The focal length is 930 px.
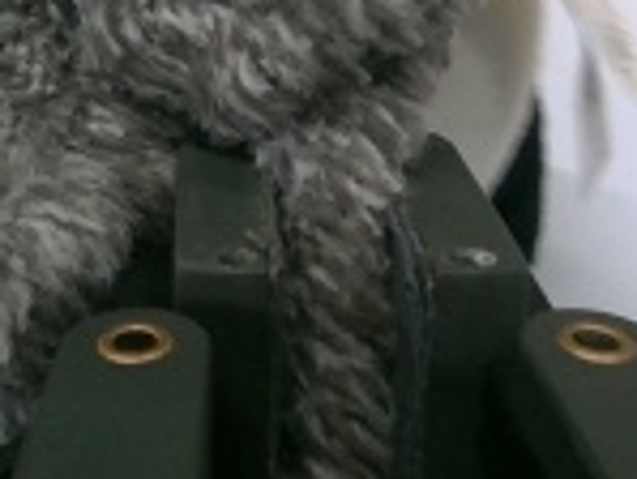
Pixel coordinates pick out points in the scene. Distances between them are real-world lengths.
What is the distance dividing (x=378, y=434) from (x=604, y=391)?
0.023m

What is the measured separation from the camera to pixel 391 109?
3.48 inches

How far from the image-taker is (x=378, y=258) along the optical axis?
0.086 m

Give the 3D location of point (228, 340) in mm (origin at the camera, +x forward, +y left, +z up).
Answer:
(77, 7, -8)

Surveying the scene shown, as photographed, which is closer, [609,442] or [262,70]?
[609,442]

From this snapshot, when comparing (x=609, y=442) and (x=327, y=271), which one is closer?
(x=609, y=442)

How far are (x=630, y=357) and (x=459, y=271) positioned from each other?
0.045 feet

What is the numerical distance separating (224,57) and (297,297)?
0.023 meters

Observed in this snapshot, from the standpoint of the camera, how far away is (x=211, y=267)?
0.076 meters

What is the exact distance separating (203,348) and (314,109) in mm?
28

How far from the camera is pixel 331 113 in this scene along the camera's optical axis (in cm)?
8.7

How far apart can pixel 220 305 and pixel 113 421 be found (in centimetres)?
1.6

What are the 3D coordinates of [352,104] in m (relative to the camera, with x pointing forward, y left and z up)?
(0.087, -0.003, 0.013)

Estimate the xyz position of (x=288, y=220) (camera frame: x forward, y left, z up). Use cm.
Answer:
(8.7, 0.3, 0.2)

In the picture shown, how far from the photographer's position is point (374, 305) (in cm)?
8.6

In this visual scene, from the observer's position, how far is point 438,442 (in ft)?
0.261

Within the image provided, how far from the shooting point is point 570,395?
0.223 ft

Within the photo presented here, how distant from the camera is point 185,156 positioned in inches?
3.57

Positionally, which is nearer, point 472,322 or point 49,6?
point 472,322

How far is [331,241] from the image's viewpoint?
3.37 inches
